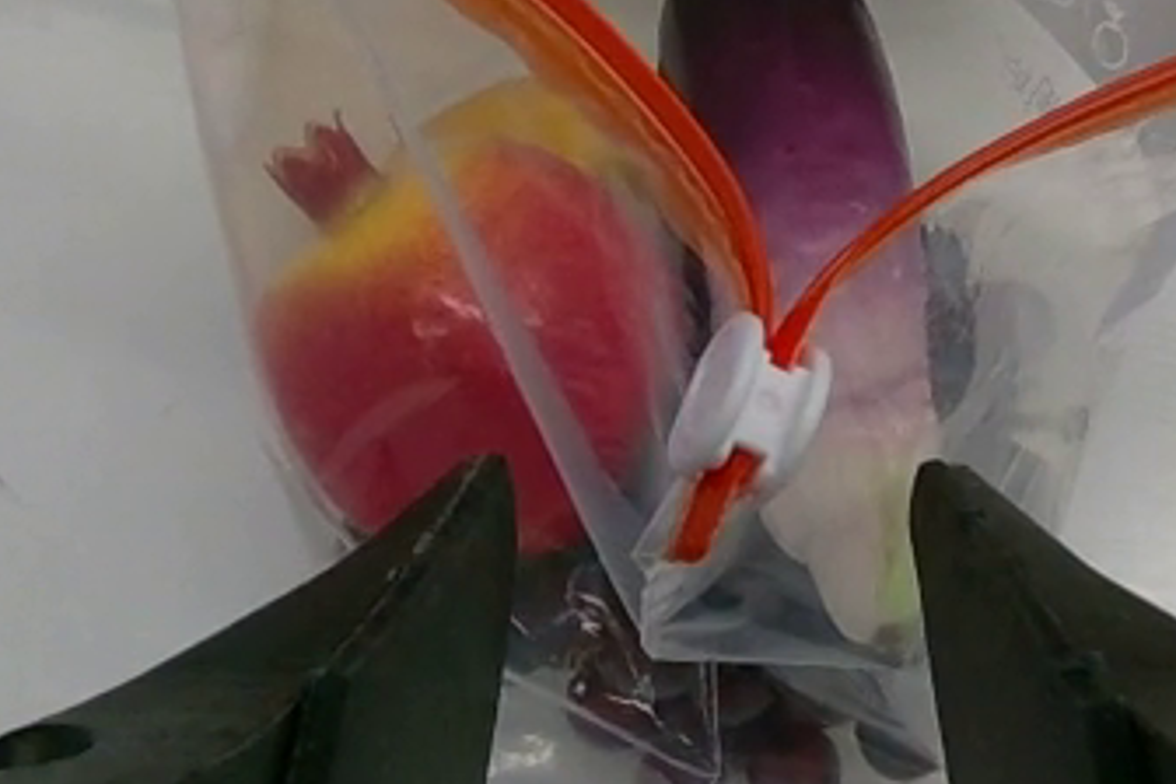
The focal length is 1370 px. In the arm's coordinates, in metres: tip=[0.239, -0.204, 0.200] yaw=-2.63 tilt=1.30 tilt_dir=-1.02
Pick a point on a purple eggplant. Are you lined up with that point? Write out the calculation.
Purple eggplant: pixel (775, 54)
Where the gripper would land if lowered vertically: (846, 741)
Gap right in the image ≈ -0.003 m
Gap up in the image ≈ 0.114 m
Image right, in the arm's axes = (cos(yaw), sin(yaw)) = (cos(-2.63), sin(-2.63)) = (-0.872, -0.490)
Image up, in the arm's axes = (-sin(yaw), cos(yaw)) = (0.490, -0.872)
Move = gap right × image right + gap up × image up = -0.003 × (-0.872, -0.490) + 0.114 × (0.490, -0.872) = (0.058, -0.098) m
Target = tip + move = (0.239, -0.204) + (0.058, -0.098) = (0.297, -0.302) m
Length of the move = √(0.058² + (-0.098)²) = 0.114 m
Lined up (within 0.02 m)? 0.114 ≥ 0.02, so no
